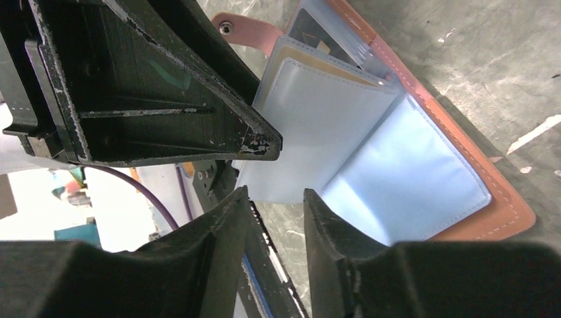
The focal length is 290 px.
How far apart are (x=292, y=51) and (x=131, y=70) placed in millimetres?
64

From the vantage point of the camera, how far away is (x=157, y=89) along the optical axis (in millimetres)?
116

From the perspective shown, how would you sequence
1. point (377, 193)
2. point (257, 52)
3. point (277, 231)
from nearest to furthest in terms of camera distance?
point (377, 193) → point (257, 52) → point (277, 231)

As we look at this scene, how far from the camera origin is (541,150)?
0.10 m

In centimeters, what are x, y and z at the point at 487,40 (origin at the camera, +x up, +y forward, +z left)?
(4.3, 10.4, -7.4)

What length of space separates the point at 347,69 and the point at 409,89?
30 mm

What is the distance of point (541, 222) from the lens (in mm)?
101

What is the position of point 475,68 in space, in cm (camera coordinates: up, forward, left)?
(3.4, 10.9, -7.3)

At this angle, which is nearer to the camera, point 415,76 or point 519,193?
point 519,193

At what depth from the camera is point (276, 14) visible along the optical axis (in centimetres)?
20.0

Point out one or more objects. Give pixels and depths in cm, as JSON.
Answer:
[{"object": "raised leaf", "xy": [324, 126], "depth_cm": 14.2}]

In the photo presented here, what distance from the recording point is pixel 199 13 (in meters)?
0.14

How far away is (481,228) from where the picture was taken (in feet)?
0.36

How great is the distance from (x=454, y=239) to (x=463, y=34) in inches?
3.24

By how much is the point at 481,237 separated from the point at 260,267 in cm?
22.2

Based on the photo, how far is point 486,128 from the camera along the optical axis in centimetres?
10.9

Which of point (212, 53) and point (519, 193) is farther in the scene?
point (212, 53)

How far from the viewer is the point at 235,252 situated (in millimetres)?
113
